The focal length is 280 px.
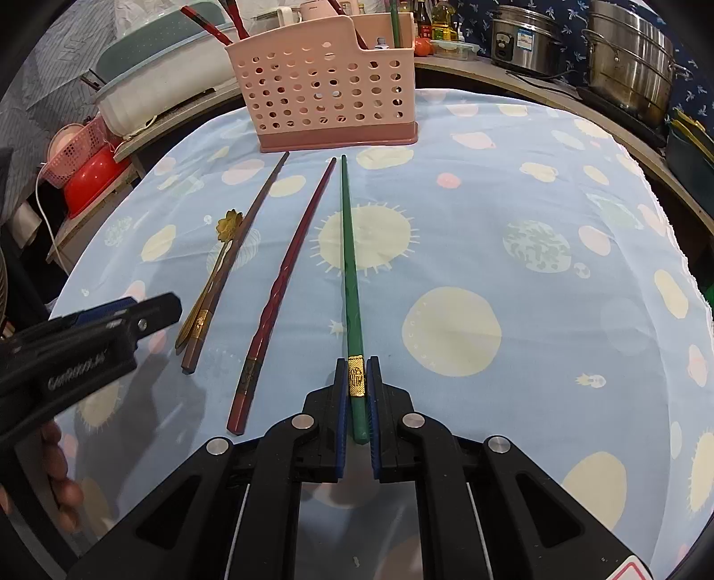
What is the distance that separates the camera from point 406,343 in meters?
0.133

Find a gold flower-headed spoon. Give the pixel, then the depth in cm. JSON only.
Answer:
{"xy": [229, 224], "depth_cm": 19.5}

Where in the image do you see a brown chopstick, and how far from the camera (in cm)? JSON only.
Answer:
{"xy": [222, 273], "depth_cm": 17.3}

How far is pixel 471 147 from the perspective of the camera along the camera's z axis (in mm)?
228

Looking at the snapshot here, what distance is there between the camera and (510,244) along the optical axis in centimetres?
15.8

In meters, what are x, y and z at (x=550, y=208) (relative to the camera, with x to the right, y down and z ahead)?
(0.150, -0.072, 0.171)

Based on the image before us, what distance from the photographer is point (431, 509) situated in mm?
45

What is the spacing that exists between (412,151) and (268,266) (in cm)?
17.4

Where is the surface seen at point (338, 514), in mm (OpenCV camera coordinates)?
(-9, 89, 90)

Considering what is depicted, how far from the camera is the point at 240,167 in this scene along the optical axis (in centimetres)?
26.7

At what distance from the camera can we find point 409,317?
0.461 feet

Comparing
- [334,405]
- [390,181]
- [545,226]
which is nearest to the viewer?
[334,405]

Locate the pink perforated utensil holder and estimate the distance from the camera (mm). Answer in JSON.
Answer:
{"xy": [325, 89], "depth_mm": 208}

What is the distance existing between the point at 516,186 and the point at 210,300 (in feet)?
0.808

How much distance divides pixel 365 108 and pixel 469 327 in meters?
0.226

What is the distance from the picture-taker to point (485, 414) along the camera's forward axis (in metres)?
0.107

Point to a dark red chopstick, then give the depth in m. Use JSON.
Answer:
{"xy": [281, 285], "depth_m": 0.159}

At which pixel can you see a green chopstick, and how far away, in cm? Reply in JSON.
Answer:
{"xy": [349, 267], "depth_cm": 16.0}

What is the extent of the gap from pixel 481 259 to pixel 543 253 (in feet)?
0.155

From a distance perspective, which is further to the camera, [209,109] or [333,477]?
[209,109]

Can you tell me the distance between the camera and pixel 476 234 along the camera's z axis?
0.546 ft

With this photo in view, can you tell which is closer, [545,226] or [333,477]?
[333,477]
